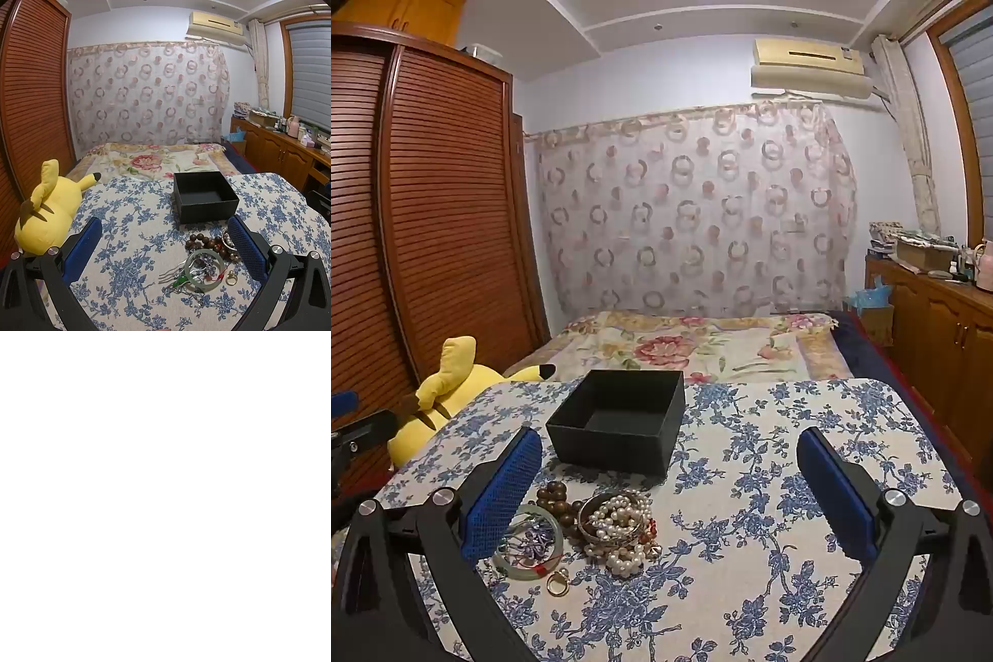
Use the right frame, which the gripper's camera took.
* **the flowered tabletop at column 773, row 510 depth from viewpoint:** 0.236 m
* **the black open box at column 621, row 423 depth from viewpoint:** 0.392 m
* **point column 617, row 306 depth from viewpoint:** 2.377 m
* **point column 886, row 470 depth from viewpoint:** 0.239 m
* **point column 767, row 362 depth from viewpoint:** 1.089 m
